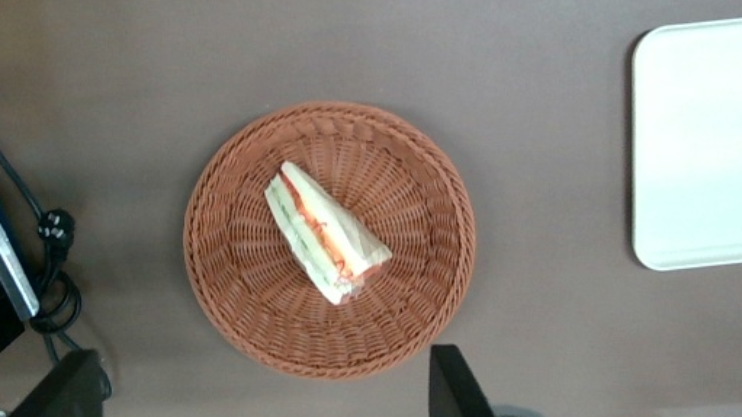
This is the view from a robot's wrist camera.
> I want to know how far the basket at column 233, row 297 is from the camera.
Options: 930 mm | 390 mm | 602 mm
602 mm
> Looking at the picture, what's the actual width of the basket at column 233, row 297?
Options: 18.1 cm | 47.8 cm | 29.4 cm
29.4 cm
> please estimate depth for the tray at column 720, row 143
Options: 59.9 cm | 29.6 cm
59.9 cm
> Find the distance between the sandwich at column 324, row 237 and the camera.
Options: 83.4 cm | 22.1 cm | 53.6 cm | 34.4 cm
53.6 cm
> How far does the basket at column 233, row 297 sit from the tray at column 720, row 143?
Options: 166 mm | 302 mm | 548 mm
548 mm
